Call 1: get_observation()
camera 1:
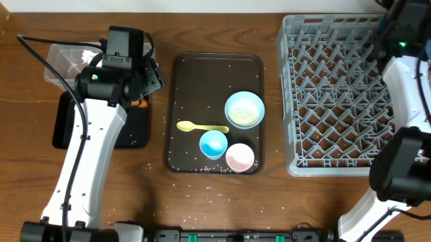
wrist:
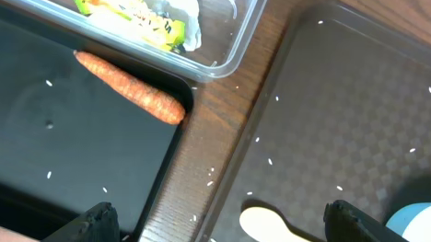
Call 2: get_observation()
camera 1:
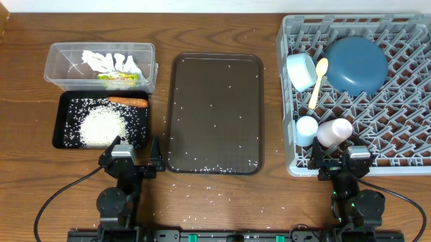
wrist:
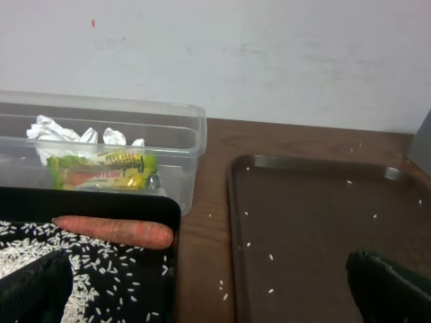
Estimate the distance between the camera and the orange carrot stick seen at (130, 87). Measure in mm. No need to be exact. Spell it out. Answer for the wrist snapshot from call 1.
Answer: Three hundred three millimetres
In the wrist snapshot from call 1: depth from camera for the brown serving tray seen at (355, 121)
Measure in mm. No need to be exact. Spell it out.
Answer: Three hundred forty-two millimetres
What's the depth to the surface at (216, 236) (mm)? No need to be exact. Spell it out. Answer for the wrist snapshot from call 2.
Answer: Three hundred thirty-two millimetres
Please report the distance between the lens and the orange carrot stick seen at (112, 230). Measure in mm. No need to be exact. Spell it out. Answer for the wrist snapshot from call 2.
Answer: Two hundred ninety-three millimetres
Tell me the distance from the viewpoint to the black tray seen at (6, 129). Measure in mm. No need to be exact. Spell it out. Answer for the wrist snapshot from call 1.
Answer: Three hundred eleven millimetres
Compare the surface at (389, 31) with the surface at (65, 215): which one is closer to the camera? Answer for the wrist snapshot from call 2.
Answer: The surface at (65, 215)
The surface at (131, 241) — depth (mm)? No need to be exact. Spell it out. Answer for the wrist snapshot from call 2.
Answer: Two hundred ninety-two millimetres
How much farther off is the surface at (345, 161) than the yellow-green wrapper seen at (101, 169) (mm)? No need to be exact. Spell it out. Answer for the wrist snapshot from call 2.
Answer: One hundred ninety-nine millimetres
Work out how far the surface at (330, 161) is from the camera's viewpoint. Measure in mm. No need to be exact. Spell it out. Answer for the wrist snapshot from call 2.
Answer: Four hundred eighty-six millimetres
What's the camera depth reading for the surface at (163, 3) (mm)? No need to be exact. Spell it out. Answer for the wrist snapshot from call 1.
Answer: Three hundred ten millimetres
